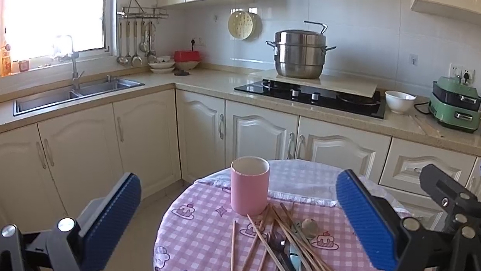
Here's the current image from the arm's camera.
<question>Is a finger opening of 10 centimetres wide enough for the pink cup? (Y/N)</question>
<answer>Y.</answer>
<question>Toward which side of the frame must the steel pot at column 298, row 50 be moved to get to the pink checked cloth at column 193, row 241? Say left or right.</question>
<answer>left</answer>
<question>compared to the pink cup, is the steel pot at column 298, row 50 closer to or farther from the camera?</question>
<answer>farther</answer>
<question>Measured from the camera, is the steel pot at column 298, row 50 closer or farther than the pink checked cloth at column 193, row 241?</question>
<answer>farther</answer>
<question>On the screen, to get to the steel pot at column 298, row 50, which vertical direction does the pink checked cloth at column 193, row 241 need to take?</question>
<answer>up</answer>
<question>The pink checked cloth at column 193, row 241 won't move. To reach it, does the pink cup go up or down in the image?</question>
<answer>down</answer>
